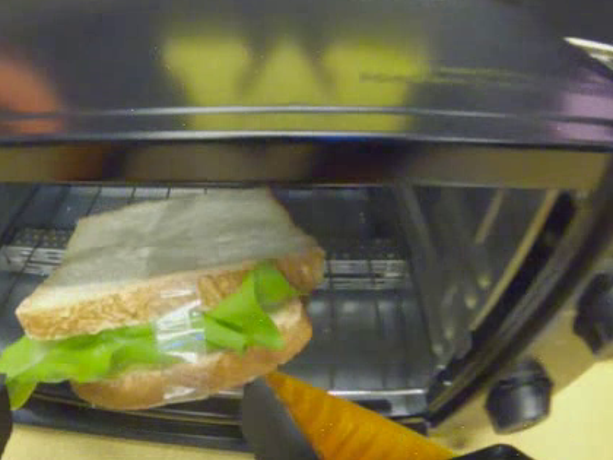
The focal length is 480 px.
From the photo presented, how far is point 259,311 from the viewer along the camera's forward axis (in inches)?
5.76

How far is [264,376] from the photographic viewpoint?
5.86 inches

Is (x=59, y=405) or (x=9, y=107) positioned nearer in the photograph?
(x=9, y=107)

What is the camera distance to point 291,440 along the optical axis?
11.1cm

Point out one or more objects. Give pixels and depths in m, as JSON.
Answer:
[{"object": "wrapped sandwich", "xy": [168, 320], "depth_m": 0.136}]

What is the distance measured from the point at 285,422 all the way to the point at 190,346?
4.0 centimetres

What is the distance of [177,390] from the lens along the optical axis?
0.444ft

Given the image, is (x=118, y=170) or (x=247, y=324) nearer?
(x=118, y=170)

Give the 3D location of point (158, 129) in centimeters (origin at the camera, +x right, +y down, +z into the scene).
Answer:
(-3.6, -2.9, 11.1)

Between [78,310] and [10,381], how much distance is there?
3.6 cm

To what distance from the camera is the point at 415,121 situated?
0.403 ft

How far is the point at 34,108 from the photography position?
0.121 metres

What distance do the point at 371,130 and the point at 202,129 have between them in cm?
4.3

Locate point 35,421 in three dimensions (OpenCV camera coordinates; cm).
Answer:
(-12.7, 11.7, 19.4)

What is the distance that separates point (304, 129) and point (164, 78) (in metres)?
0.058

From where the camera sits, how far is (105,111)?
0.120 metres

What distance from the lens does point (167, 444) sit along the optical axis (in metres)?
0.219

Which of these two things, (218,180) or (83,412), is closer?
(218,180)
